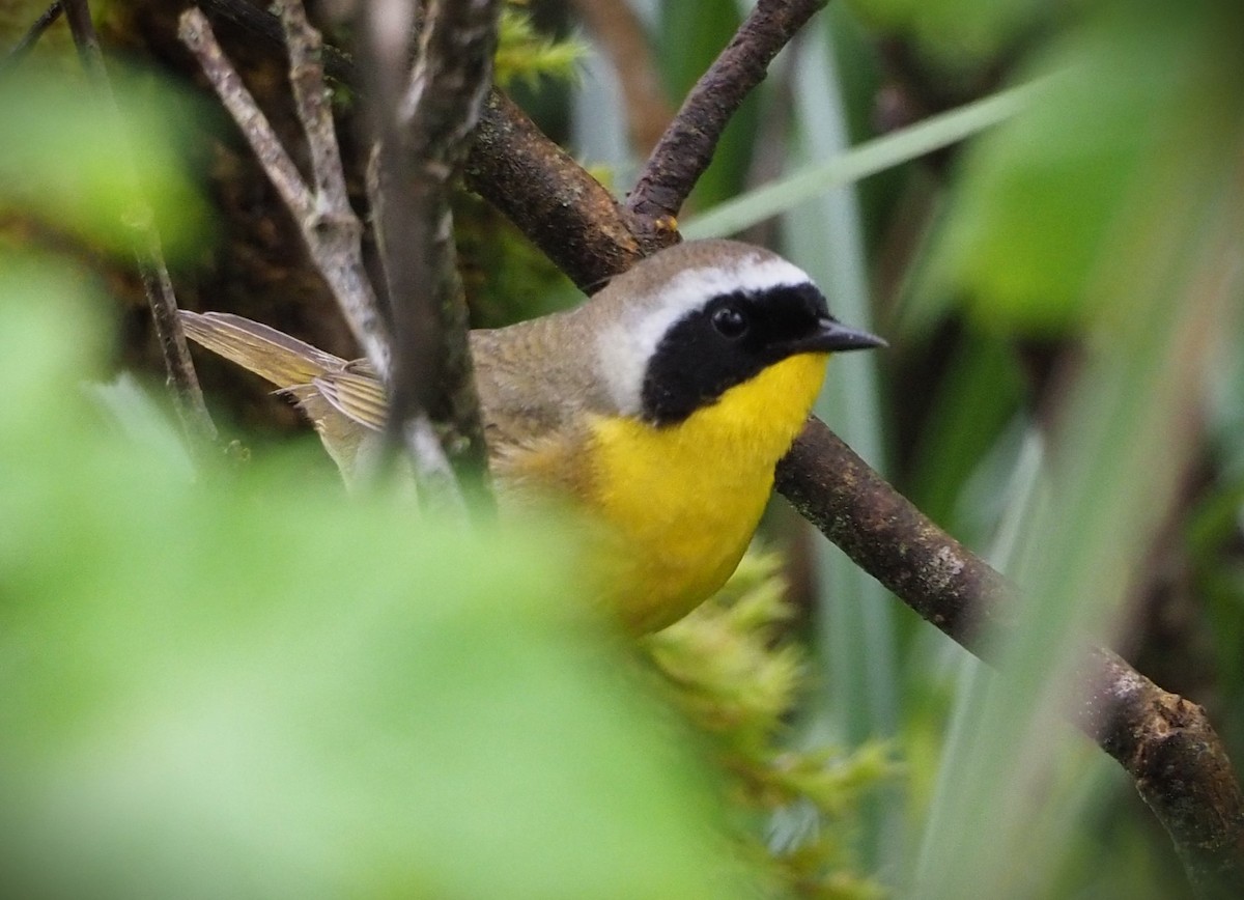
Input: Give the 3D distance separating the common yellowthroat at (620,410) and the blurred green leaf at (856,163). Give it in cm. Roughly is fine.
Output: around 8 centimeters
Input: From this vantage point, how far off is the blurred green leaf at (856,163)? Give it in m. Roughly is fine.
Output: around 0.42 meters
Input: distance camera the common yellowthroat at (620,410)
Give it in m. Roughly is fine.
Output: around 0.37 meters
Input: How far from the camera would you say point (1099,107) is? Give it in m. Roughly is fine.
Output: around 0.18 meters
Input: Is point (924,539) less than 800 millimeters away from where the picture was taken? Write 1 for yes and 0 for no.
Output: 1
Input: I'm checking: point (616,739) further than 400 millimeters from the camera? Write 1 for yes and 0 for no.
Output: 0
